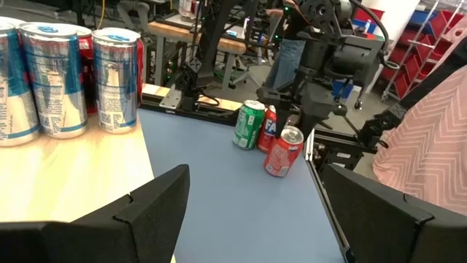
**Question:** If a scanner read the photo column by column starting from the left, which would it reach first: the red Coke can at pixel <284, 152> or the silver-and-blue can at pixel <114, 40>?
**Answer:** the silver-and-blue can

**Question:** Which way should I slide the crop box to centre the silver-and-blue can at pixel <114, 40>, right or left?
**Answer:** left

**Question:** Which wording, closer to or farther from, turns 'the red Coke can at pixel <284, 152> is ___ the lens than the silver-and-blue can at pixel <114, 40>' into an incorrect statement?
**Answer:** closer to

